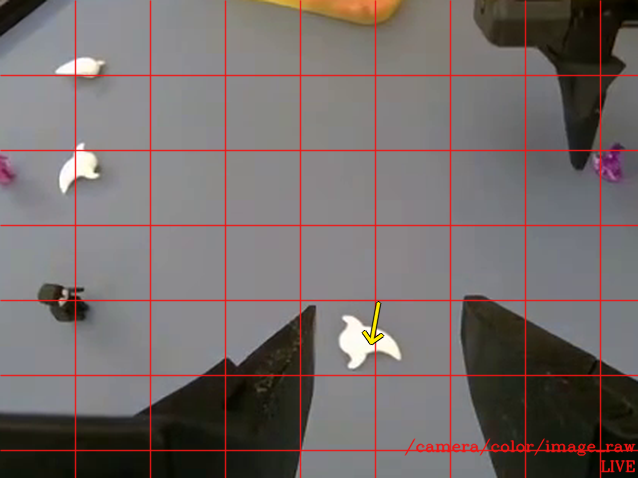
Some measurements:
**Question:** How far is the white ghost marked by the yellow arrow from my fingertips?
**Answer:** Around 5.9 inches.

